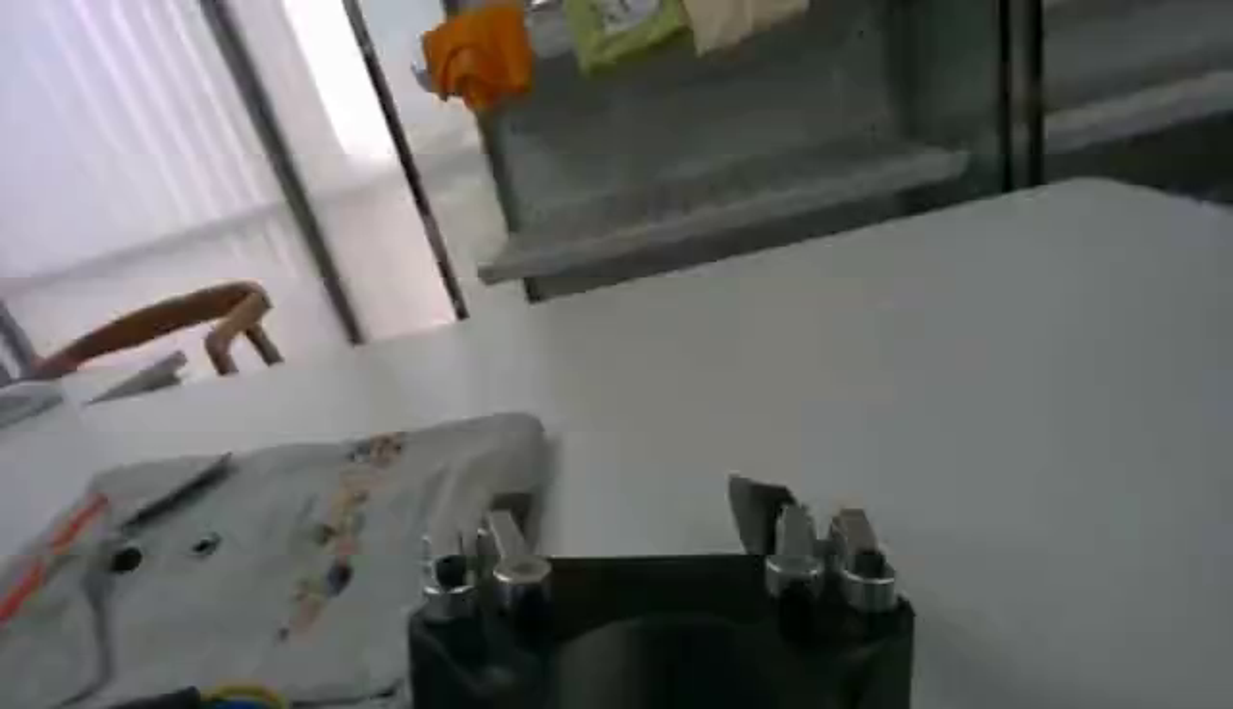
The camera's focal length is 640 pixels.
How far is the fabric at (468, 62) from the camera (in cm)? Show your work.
Physical span ≈ 18.7 cm
Edge pixels: (428, 72), (529, 48)
Apparent span = sqrt((529 - 428)^2 + (72 - 48)^2) = 104 px
Distance from the camera = focal length * physical span / apparent span = 640 * 18.7 / 104 = 115.1 cm
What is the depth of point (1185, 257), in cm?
39.6
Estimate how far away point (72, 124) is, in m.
1.862
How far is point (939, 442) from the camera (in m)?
0.295
